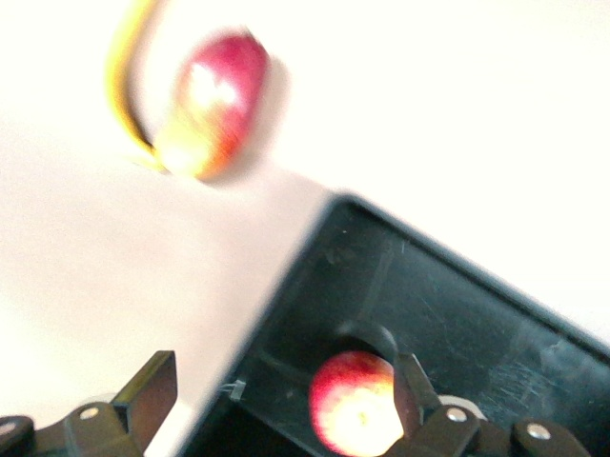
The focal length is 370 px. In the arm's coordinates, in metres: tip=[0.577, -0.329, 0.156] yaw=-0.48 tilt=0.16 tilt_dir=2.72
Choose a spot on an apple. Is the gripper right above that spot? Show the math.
Apple: pixel (353, 409)
Spot straight below the gripper: (326, 285)
Error right in the picture ≈ 0.026 m
Error up in the picture ≈ -0.071 m
Picture right, in the arm's axes = (cos(yaw), sin(yaw)) = (cos(-0.48), sin(-0.48)) = (0.887, -0.462)
Picture up, in the arm's axes = (-sin(yaw), cos(yaw)) = (0.462, 0.887)
Move = error right × picture right + error up × picture up = 0.026 × (0.887, -0.462) + (-0.071) × (0.462, 0.887) = (-0.010, -0.075) m
New position = tip + move = (0.577, -0.329) + (-0.010, -0.075) = (0.567, -0.404) m
Distance to move = √((-0.010)² + (-0.075)²) = 0.076 m
Lined up (within 0.02 m)? 0.076 ≥ 0.02, so no
